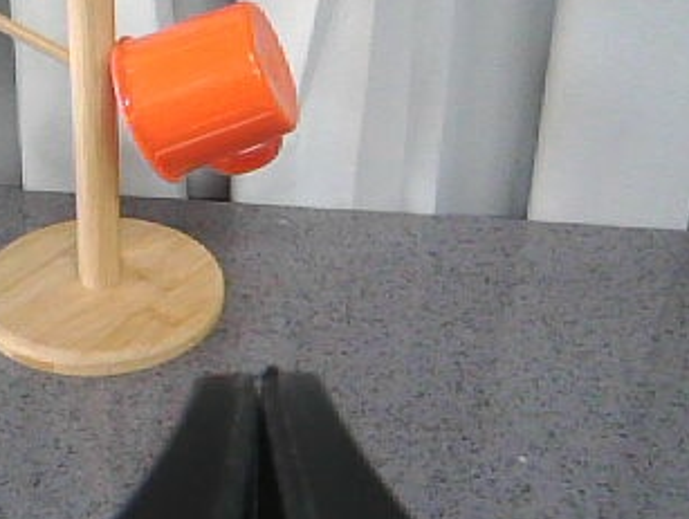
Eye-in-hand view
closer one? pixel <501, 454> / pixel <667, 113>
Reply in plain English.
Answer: Between pixel <501, 454> and pixel <667, 113>, the one more in the foreground is pixel <501, 454>.
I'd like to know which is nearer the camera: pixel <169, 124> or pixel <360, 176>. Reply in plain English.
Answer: Measured from the camera, the closer of pixel <169, 124> and pixel <360, 176> is pixel <169, 124>.
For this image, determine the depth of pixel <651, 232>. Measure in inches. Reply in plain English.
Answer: Pixel <651, 232> appears at a camera distance of 27.1 inches.
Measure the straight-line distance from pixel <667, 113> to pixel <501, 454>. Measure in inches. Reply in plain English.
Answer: Measured in 3D, the distance from pixel <667, 113> to pixel <501, 454> is 9.6 inches.
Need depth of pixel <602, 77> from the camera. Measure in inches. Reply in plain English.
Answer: The camera's distance to pixel <602, 77> comes out to 25.1 inches.
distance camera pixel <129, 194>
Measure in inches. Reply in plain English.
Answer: Along the camera's viewing axis, pixel <129, 194> is 26.9 inches out.
